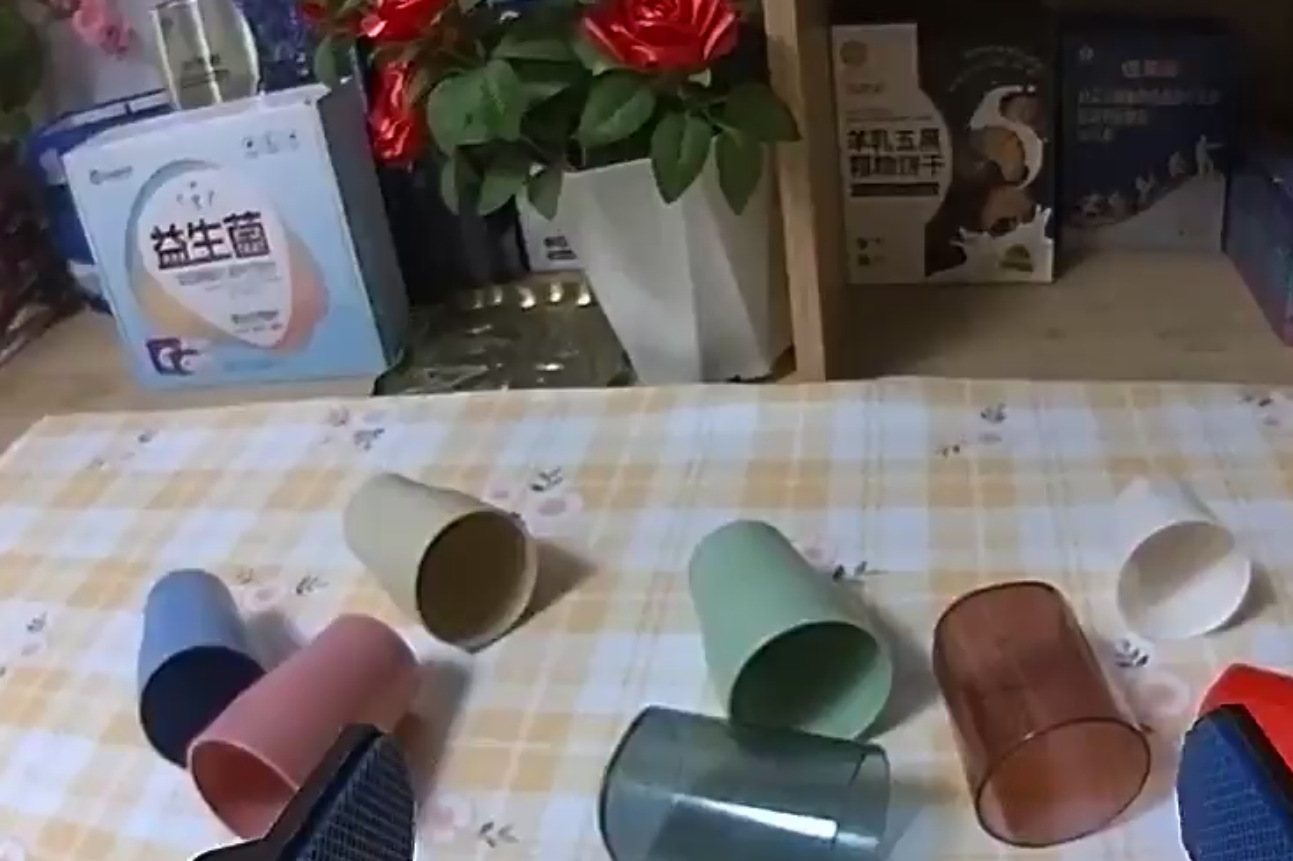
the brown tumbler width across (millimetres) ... 60
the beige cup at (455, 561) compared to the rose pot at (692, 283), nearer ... beige cup
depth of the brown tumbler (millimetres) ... 381
